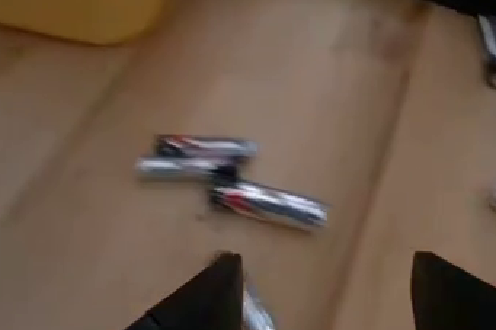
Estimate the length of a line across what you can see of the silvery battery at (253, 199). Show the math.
Physical size ≈ 5.0 cm
Edges: (211, 189), (326, 218)
Size in pixels = √((326 - 211)² + (218 - 189)²) = 119 px
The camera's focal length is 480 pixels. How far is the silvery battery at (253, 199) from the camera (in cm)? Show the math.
Distance = focal length · physical size / size in pixels = 480 · 5.0 / 119 = 20.2 cm
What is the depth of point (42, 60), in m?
0.234
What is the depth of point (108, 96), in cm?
22.8
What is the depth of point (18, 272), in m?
0.177
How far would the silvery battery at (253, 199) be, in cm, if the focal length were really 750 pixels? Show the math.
Distance = focal length · physical size / size in pixels = 750 · 5.0 / 119 = 31.5 cm
